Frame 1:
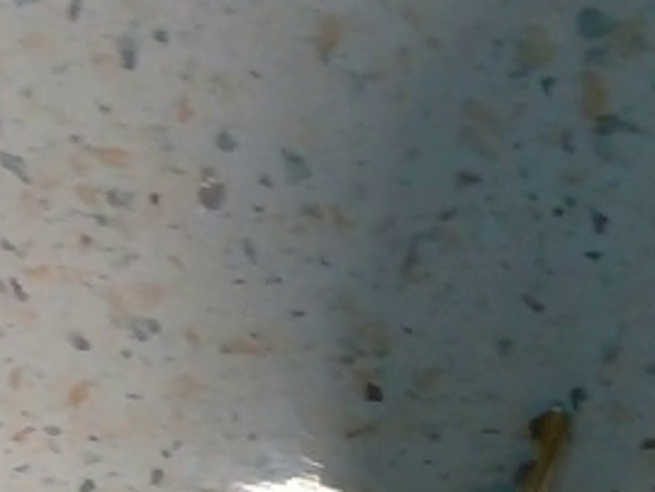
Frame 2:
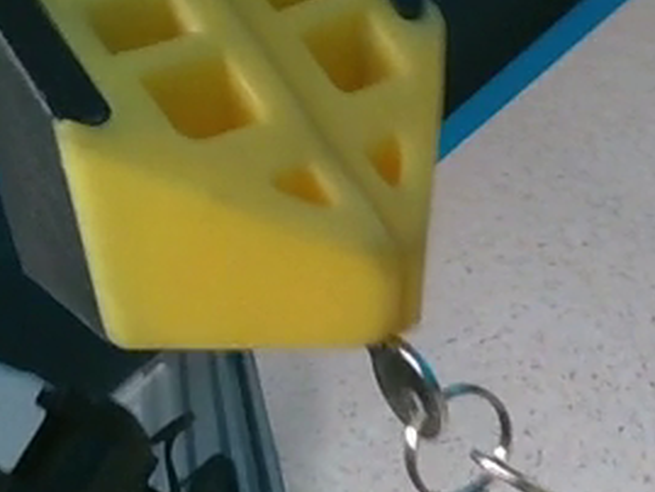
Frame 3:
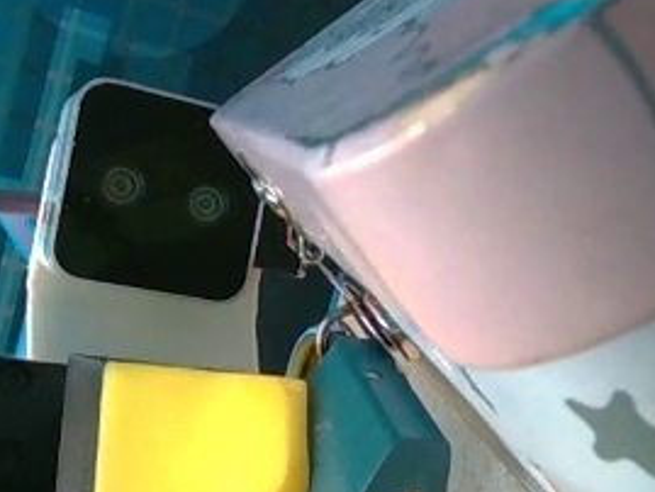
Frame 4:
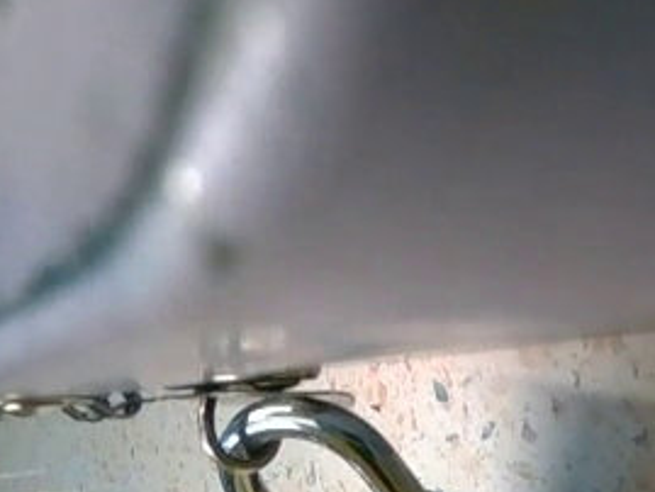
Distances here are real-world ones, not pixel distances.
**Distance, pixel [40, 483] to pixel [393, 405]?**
12 inches

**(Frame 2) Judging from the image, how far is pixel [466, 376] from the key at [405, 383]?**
roughly 17 inches

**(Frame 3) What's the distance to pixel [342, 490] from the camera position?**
The depth is 4 inches.

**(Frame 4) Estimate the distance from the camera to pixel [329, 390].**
Maybe 7 inches.

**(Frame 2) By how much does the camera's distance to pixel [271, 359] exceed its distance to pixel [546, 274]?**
Just about 6 inches.

